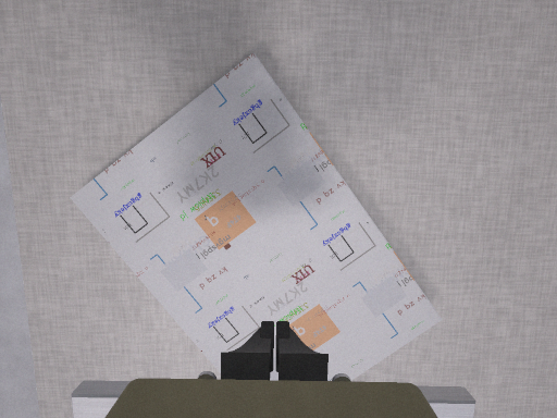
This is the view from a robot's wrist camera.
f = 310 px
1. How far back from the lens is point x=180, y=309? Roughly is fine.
23 cm
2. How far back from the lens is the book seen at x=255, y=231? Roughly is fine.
23 cm
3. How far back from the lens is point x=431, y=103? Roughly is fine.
24 cm
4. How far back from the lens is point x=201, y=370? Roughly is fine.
27 cm
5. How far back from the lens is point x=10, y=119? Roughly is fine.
23 cm
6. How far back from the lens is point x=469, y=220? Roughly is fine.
25 cm
